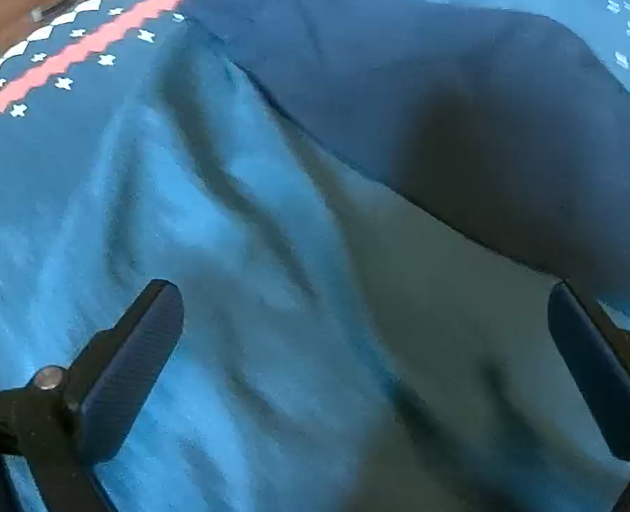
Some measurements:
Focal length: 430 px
Checking: how far is the point at <476, 426> from my camera right now? (in centimetres) -> 12.6
Checking: how far is the dark navy garment near <508, 144> from my camera right now? (in centimetres) -> 18.9
Checking: how far is the point at <188, 357> from my camera right now? (in centimetres) -> 13.3
Checking: how far is the point at <520, 376> from my camera right now? (in centimetres) -> 13.5
Checking: how far is the point at <535, 296> from my camera right now? (in centimetres) -> 15.1
Checking: how far is the point at <213, 117> from my camera right now? (in centimetres) -> 19.2
